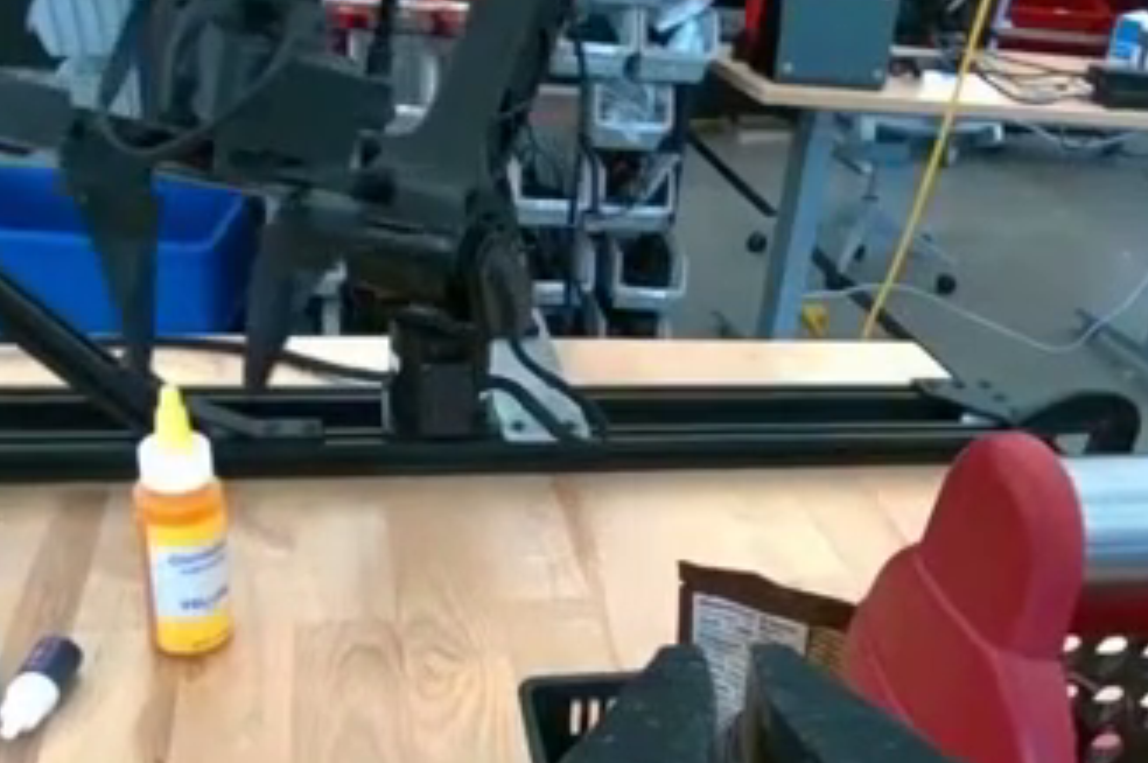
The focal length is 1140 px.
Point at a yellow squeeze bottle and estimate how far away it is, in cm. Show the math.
Location: (180, 491)
Endpoints: (163, 386), (201, 653)
Apparent size = √((201 - 163)² + (653 - 386)²) = 270 px
Actual size ≈ 11.4 cm
Distance = focal length · actual size / apparent size = 1140 · 11.4 / 270 = 48.1 cm
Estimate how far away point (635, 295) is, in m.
2.323
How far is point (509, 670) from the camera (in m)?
0.502
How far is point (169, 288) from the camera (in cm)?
201.6
